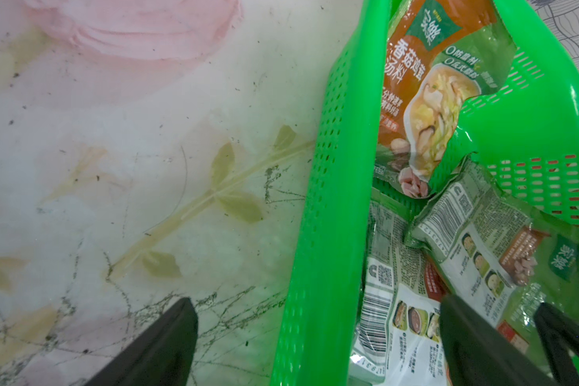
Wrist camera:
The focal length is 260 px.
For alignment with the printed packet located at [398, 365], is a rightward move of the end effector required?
Yes.
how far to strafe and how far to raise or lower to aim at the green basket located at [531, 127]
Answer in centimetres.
20.6 right, 0.1 up
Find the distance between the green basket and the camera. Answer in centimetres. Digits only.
25.5
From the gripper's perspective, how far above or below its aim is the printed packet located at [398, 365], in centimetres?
9.7 down
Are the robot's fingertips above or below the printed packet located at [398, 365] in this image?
Above.
